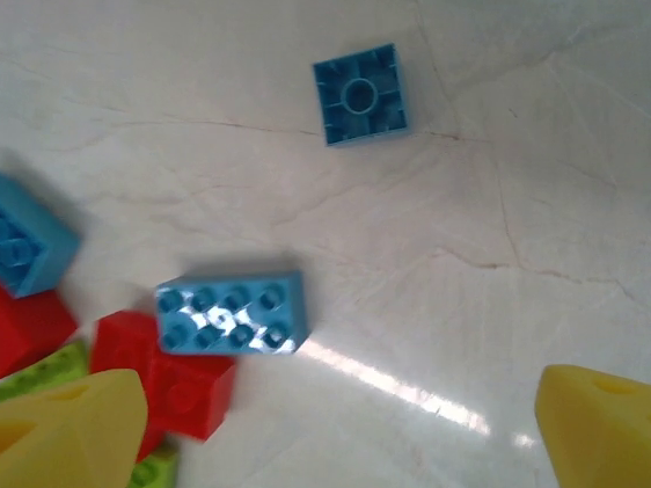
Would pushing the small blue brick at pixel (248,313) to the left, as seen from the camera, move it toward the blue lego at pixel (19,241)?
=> yes
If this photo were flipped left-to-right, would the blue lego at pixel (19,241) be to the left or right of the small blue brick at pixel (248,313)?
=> right
